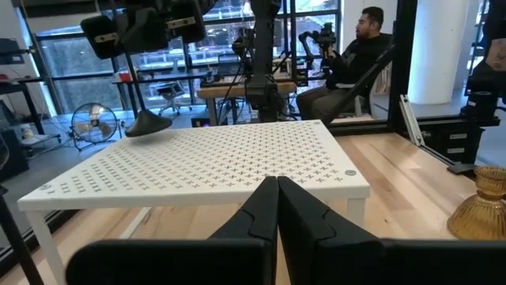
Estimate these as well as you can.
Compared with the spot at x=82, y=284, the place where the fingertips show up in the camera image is higher.
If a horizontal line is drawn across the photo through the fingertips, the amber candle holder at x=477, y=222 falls below it.
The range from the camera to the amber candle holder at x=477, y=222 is 331 mm.
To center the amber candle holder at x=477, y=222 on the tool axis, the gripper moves 280 mm right and 151 mm down.
